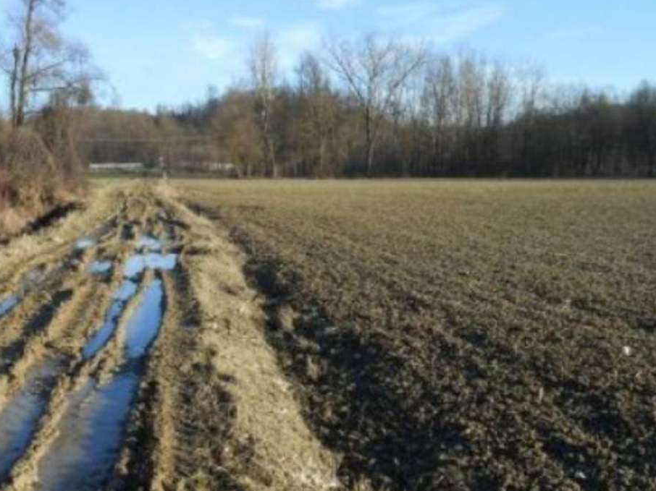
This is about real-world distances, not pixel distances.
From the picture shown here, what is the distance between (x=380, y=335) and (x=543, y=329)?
7.17 feet

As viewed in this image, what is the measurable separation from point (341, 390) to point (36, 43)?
3522 cm

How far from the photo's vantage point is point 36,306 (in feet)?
40.6

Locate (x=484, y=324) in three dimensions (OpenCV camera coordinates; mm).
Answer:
(2156, 1089, 10515)

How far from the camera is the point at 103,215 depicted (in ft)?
103

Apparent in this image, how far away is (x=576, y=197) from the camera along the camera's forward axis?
44016mm

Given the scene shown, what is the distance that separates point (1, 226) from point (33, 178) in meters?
7.92

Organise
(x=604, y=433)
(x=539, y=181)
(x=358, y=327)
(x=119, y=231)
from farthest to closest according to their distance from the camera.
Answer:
1. (x=539, y=181)
2. (x=119, y=231)
3. (x=358, y=327)
4. (x=604, y=433)

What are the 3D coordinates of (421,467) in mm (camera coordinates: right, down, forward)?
(760, 1823, 6262)

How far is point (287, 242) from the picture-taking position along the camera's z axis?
2125 centimetres

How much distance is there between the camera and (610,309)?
1152cm

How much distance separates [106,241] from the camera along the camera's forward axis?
73.5 feet

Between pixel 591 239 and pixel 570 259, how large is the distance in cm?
445

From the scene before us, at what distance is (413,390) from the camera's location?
7.98 m

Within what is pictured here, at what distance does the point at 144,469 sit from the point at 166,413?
1.38 metres

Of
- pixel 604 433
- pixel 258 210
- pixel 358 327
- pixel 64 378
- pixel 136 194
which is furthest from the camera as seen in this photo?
pixel 136 194

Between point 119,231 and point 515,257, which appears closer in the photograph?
point 515,257

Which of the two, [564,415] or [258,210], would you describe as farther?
[258,210]

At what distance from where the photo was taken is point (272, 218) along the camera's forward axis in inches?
1157

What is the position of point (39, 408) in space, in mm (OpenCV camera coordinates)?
(-2914, 1652, 7487)

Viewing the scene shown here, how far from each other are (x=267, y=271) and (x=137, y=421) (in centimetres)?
933

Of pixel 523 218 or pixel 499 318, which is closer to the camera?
pixel 499 318

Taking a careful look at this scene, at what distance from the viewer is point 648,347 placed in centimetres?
929
